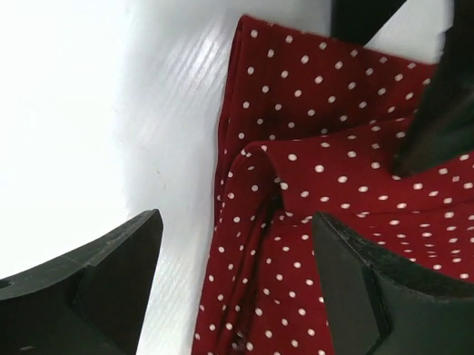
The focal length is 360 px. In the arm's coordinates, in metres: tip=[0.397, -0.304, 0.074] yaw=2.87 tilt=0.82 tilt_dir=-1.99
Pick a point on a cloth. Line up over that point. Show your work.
Cloth: pixel (296, 258)
Spot straight below the gripper: (227, 204)
Gap right in the image: about 0.040 m
Gap up in the image: about -0.035 m
Image right, in the arm's axes = (cos(yaw), sin(yaw)) = (cos(2.87), sin(2.87)) = (-0.963, 0.268)
Image up, in the arm's axes = (-sin(yaw), cos(yaw)) = (-0.268, -0.963)
Move = gap right * image right + gap up * image up = 0.040 * (-0.963, 0.268) + (-0.035) * (-0.268, -0.963) = (-0.029, 0.044) m
New position = tip + move = (0.397, -0.304) + (-0.029, 0.044) = (0.368, -0.260) m
Distance to move = sqrt((-0.029)^2 + 0.044^2) = 0.053 m
Lined up already (within 0.02 m)? 0.053 >= 0.02, so no
